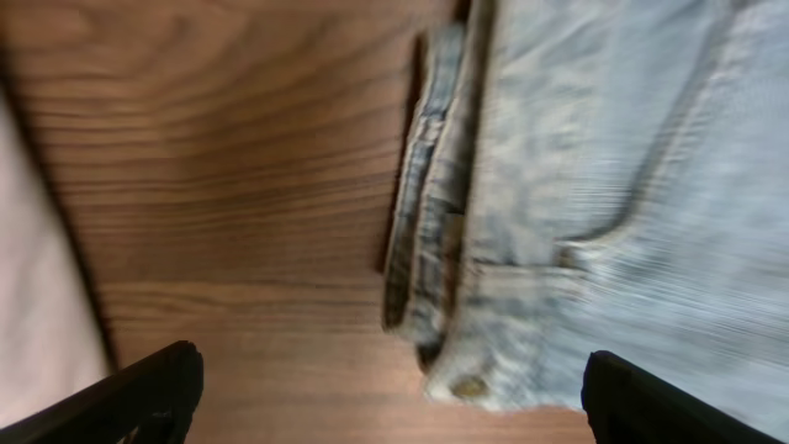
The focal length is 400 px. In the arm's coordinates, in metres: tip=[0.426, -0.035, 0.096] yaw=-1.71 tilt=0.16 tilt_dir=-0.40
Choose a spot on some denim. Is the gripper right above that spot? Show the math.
Denim: at (625, 211)
Spot straight below the gripper: (385, 229)
Gap right in the image: about 0.119 m
Gap up in the image: about 0.010 m
Image right, in the arm's axes = (cos(yaw), sin(yaw)) = (cos(-1.71), sin(-1.71)) = (-0.139, -0.990)
Image up, in the arm's axes = (-sin(yaw), cos(yaw)) = (0.990, -0.139)
Move = gap right * image right + gap up * image up = 0.119 * (-0.139, -0.990) + 0.010 * (0.990, -0.139) = (-0.007, -0.119) m
Target = tip + move = (0.426, -0.035) + (-0.007, -0.119) = (0.419, -0.154) m
Distance to move = sqrt((-0.007)^2 + (-0.119)^2) = 0.119 m
Lined up (within 0.02 m)? 0.119 >= 0.02, so no
